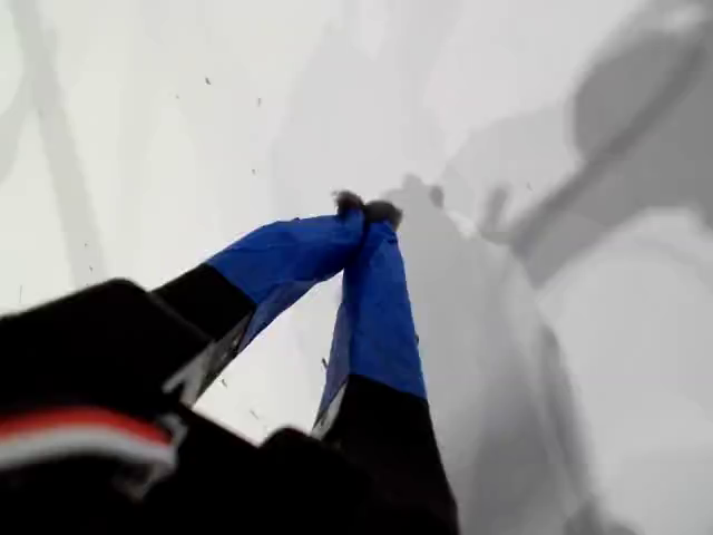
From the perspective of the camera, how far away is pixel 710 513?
152 mm

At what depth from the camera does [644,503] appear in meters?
0.162

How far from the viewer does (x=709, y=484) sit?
5.99 inches
